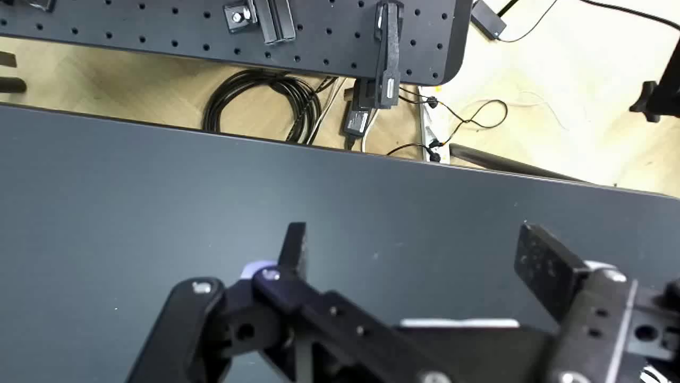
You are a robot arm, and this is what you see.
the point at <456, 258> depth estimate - 49.1 centimetres.
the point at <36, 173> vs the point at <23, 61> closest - The point at <36, 173>.
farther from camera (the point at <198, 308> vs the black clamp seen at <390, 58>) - The black clamp seen at <390, 58>.
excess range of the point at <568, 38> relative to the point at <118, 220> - 82.3 centimetres.
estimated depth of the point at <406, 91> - 124.1 centimetres.
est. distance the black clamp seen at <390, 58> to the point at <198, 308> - 34.4 centimetres.
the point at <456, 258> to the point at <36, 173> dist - 47.6 centimetres.
